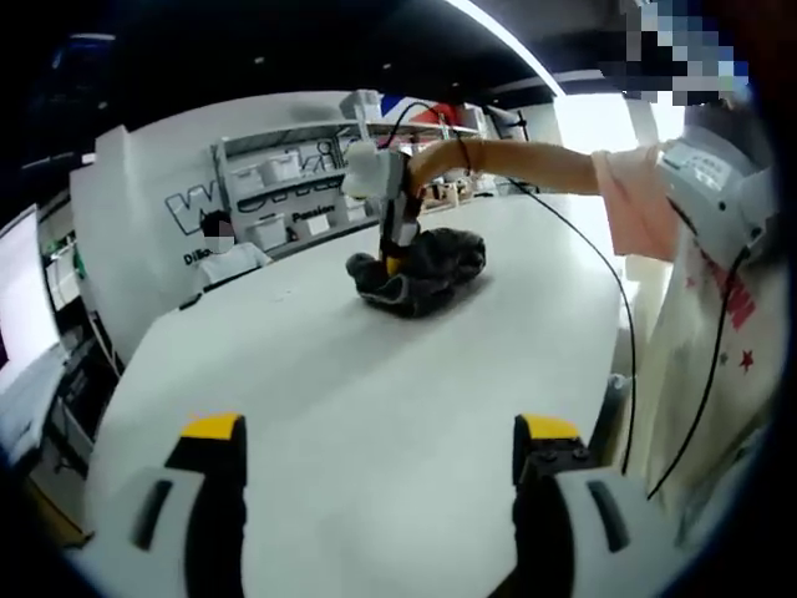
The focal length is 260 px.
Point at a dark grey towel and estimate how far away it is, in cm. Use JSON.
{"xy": [443, 258], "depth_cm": 35.8}
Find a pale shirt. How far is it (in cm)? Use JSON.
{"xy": [219, 267], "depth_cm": 153.5}
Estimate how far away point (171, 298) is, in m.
1.886
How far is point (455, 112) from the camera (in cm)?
403.7
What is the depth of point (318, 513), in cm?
12.1
